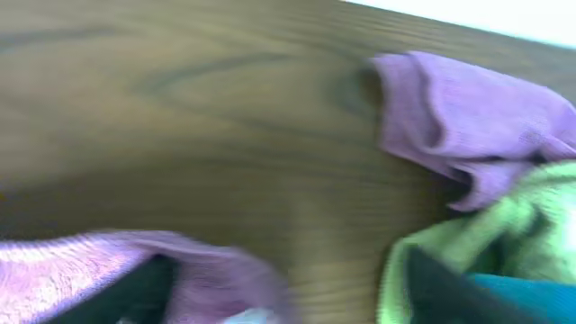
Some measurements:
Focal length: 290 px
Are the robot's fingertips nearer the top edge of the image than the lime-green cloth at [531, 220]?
No.
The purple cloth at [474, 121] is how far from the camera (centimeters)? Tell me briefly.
It's about 20.0cm away.
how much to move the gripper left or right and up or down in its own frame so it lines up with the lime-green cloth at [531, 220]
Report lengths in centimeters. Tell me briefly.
It's 14.6cm right and 3.2cm down in the gripper's frame.
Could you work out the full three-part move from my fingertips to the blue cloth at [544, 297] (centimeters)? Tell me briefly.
It's 13.2cm right, 5.3cm down and 3.4cm forward.
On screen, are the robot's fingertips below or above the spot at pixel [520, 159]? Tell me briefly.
The robot's fingertips appear below the spot at pixel [520, 159] in the image.
